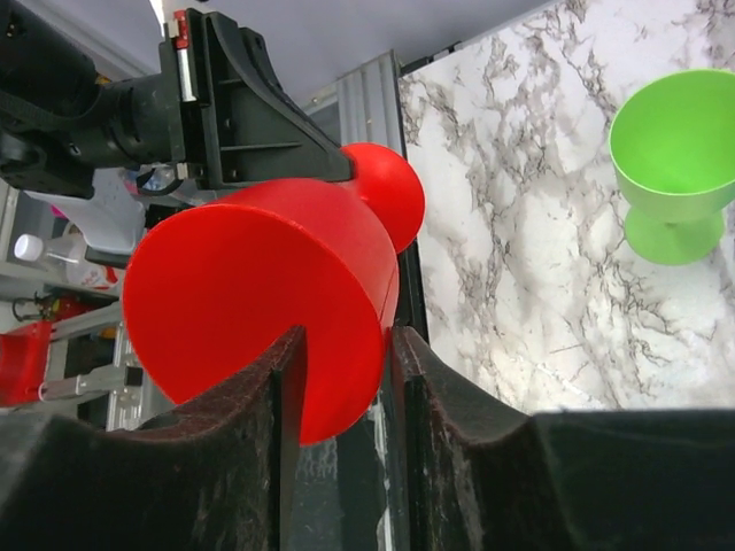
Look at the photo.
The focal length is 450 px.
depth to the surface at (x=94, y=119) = 29.2cm.
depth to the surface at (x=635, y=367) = 39.2cm.
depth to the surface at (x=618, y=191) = 43.6cm.
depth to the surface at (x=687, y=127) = 30.3cm.
